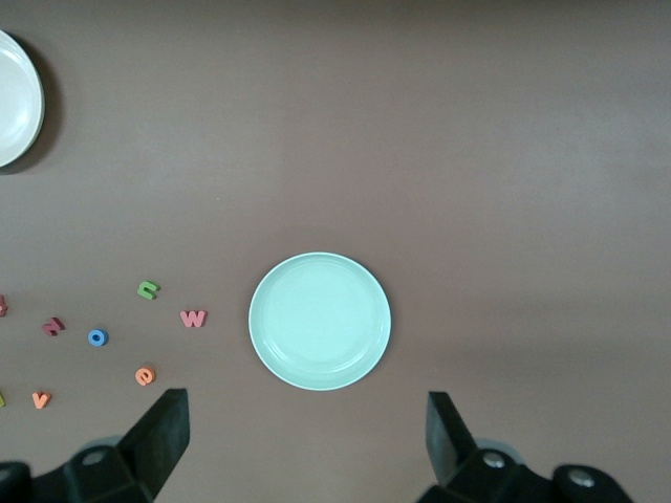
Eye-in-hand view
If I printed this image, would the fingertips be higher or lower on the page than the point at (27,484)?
Higher.
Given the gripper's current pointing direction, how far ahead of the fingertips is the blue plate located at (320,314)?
0.412 m.
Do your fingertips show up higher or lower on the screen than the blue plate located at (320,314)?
Lower.
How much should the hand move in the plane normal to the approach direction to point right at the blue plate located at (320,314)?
Left 0.011 m; down 0.077 m.
